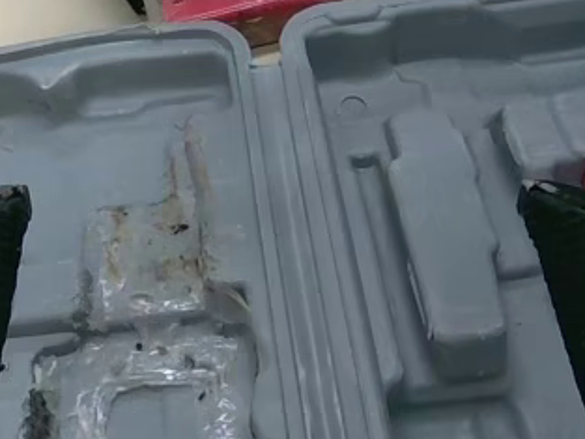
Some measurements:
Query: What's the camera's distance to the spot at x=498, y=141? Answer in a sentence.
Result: The spot at x=498, y=141 lies at roughly 196 mm from the camera.
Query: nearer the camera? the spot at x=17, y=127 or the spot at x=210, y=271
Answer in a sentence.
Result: Comparing the spot at x=17, y=127 and the spot at x=210, y=271, the smaller distance from the camera belongs to the spot at x=210, y=271.
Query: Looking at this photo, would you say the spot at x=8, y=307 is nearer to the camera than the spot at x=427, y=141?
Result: Yep.
